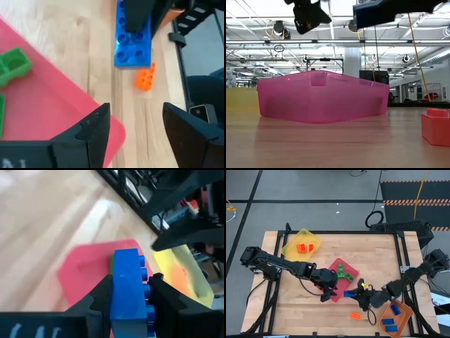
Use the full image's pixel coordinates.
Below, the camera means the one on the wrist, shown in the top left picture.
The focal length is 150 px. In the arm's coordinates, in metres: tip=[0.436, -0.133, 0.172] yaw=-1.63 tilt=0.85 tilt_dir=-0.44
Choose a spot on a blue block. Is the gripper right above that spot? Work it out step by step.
Blue block: at (132, 39)
Spot straight below the gripper: (88, 135)
Offset right in the picture ≈ -0.005 m (measured parallel to the ground, though from here the point appears right of the landing spot)
Offset up in the picture ≈ 0.060 m
Picture right, in the arm's axes = (cos(yaw), sin(yaw)) = (cos(-1.63), sin(-1.63)) = (-0.059, -0.998)
Picture up, in the arm's axes = (-sin(yaw), cos(yaw)) = (0.998, -0.059)
Move = offset right × picture right + offset up × picture up = -0.005 × (-0.059, -0.998) + 0.060 × (0.998, -0.059) = (0.060, 0.001) m
Goal = tip + move = (0.436, -0.133) + (0.060, 0.001) = (0.496, -0.132) m
Length of the move = √(0.060² + 0.001²) = 0.060 m
Lined up (within 0.02 m)? 0.060 ≥ 0.02, so no
